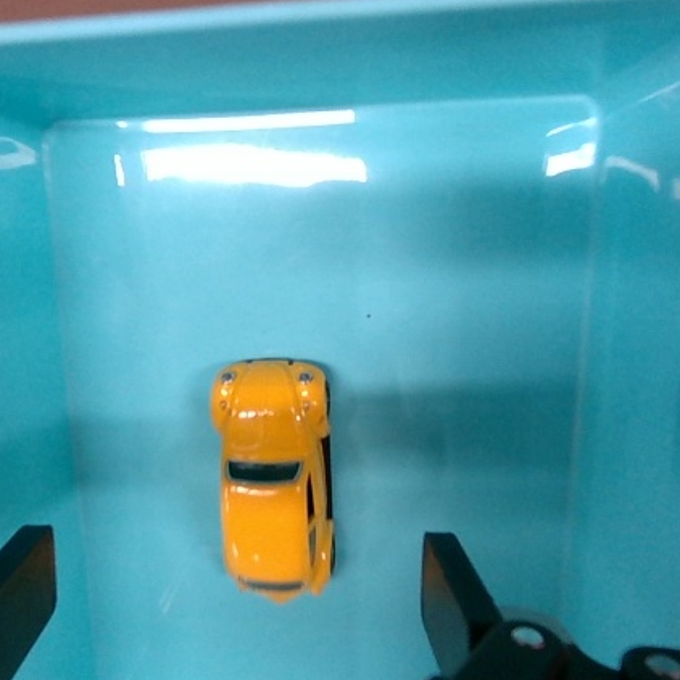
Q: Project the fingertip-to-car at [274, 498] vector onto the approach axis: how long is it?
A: roughly 73 mm
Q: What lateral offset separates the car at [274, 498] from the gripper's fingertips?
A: right by 9 mm
